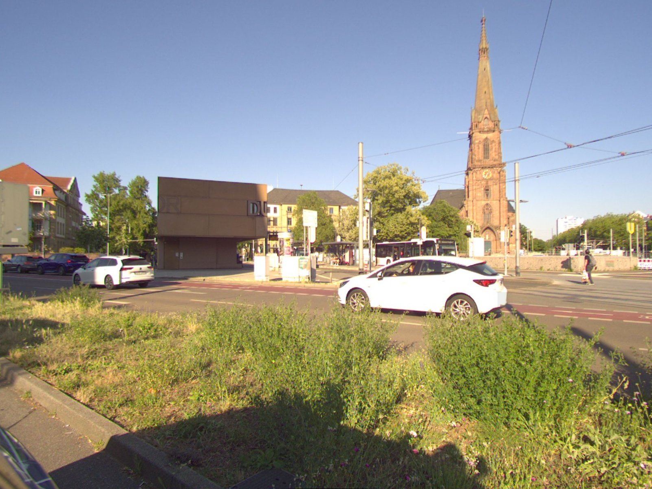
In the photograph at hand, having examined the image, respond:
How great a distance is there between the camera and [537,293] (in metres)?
8.71

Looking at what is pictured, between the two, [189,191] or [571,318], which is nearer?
[571,318]

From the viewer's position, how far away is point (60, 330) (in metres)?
7.67

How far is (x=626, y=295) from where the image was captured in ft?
49.5

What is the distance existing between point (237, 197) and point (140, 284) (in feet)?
63.2

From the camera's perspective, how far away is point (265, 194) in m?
36.7

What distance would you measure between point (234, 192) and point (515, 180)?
73.4 ft

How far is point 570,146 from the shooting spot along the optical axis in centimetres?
1495

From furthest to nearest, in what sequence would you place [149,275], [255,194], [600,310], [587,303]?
1. [255,194]
2. [149,275]
3. [587,303]
4. [600,310]

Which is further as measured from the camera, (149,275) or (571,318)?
(149,275)

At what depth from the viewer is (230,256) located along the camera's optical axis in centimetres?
3933

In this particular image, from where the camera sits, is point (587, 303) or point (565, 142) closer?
point (587, 303)

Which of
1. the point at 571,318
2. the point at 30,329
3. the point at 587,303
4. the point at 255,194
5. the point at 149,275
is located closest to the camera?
the point at 30,329

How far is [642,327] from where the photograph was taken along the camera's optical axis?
818cm

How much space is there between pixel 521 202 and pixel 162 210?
27.0 m

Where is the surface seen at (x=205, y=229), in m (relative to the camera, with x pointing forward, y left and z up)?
(34.63, 10.21, 1.28)

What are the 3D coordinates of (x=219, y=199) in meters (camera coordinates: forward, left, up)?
(35.13, 9.21, 3.82)

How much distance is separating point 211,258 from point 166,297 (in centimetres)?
2392

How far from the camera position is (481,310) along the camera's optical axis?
861 cm

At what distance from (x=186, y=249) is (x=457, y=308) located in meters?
32.5

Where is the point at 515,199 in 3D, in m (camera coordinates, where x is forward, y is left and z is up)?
(25.67, -12.05, 2.77)

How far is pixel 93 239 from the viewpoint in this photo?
44756 mm

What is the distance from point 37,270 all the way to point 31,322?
27447 millimetres
